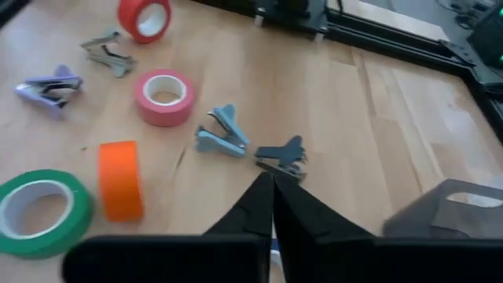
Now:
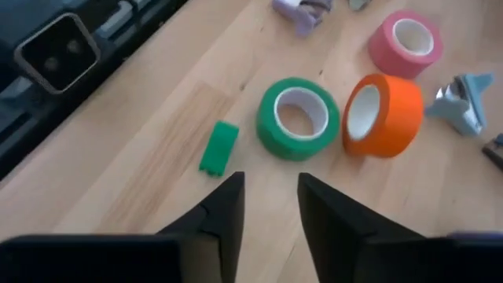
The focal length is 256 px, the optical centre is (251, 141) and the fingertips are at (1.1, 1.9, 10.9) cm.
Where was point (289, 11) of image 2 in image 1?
[33, 100]
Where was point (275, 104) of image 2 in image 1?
[1, 212]
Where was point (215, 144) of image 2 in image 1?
out of view
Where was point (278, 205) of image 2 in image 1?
out of view
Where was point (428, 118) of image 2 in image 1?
[207, 153]
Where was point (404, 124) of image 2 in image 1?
[122, 189]
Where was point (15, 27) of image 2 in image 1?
out of view
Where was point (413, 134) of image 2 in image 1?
[140, 192]
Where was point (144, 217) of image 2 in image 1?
out of view
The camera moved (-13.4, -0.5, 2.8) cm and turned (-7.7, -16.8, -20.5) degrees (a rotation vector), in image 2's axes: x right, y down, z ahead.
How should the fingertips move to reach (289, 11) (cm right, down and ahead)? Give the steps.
Same point in image 1: (33, 100)
Lens distortion: small
With the camera's turn undone = (33, 100) rotated by (7.7, 16.8, 20.5) degrees = (160, 21)
Parallax in x = 160 − 289 = -129 px
Pixels from centre = 160 − 251 = -91 px
Depth = (focal length × move right − pixels from centre × move ahead) ÷ parallax = (256 × (-13.4) − (-91) × 2.8) ÷ (-129) = (-3430.4 − (-254.8)) ÷ (-129) = -3175.6 ÷ (-129) = 24.6 cm
Right of the camera ≈ 3.7 cm
Down from the camera ≈ -12.6 cm
Offset = (right, down, depth) − fingertips = (3.7, -12.6, 24.6) − (1.1, 1.9, 10.9) = (2.6, -14.5, 13.7) cm
Between the fingers? no
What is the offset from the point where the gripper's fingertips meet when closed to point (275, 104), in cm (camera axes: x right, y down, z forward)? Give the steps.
Same point in image 1: (1, 212)
Lens distortion: small
With the camera's turn undone = (1, 212) rotated by (7.7, 16.8, 20.5) degrees = (116, 105)
Parallax in x = 116 − 275 = -159 px
Pixels from centre = 116 − 251 = -135 px
Depth = (focal length × move right − pixels from centre × move ahead) ÷ parallax = (256 × (-13.4) − (-135) × 2.8) ÷ (-159) = (-3430.4 − (-378)) ÷ (-159) = -3052.4 ÷ (-159) = 19.2 cm
Right of the camera = (x − centre x) × depth ÷ focal length = (275 − 251) × 19.2 ÷ 256 = 1.8 cm
Down from the camera = (y − centre y) × depth ÷ focal length = (104 − 141) × 19.2 ÷ 256 = -2.8 cm
Offset = (right, down, depth) − fingertips = (1.8, -2.8, 19.2) − (1.1, 1.9, 10.9) = (0.7, -4.7, 8.3) cm
Between the fingers? no
